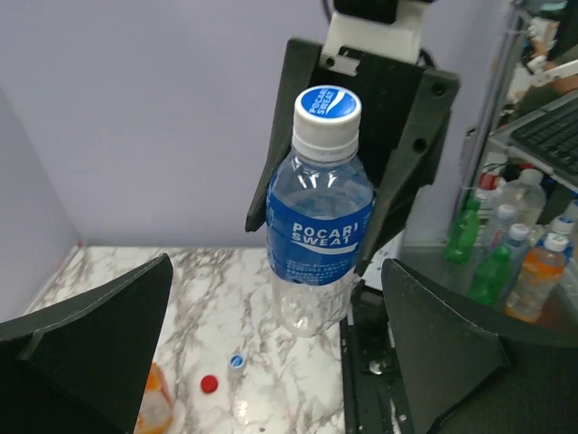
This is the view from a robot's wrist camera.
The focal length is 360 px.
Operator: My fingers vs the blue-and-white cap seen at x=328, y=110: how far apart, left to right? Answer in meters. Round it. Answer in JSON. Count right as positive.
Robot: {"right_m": 0.02}
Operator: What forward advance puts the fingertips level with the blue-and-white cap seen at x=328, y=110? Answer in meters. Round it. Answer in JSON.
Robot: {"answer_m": 0.06}
